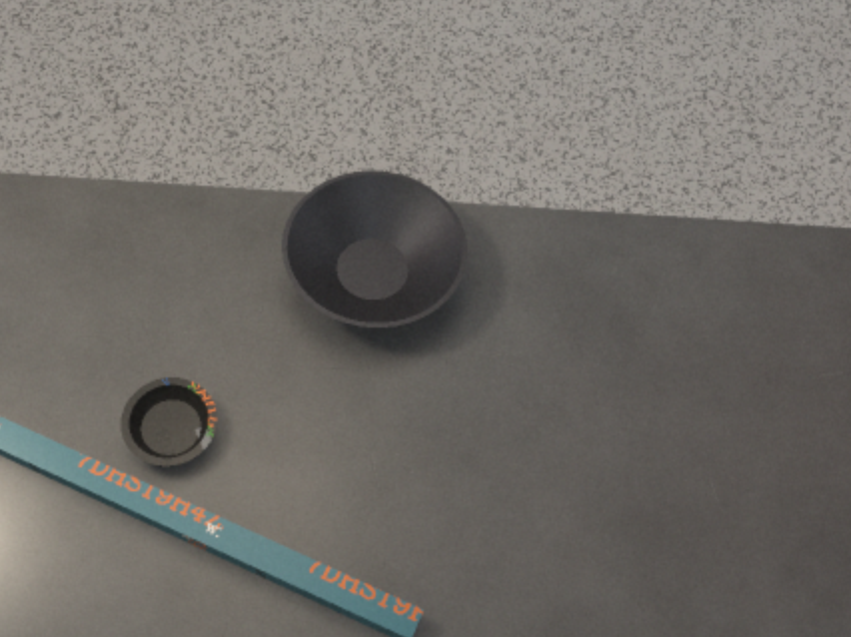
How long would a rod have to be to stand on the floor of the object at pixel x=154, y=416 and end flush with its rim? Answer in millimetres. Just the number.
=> 9
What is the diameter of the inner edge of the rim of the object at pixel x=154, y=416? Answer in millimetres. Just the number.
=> 42
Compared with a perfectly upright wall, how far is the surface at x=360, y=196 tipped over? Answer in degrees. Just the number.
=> 49
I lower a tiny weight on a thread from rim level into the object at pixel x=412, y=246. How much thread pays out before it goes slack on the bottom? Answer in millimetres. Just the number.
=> 24
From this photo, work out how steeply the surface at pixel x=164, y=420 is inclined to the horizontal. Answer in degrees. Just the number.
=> 0
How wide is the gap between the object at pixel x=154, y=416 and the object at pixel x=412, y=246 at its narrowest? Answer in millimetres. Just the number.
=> 72
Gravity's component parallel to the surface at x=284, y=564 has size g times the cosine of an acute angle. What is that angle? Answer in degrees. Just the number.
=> 90
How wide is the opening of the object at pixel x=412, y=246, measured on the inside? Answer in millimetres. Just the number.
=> 98
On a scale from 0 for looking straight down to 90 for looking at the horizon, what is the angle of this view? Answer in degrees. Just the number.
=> 29
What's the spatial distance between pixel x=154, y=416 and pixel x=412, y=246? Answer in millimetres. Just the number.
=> 177
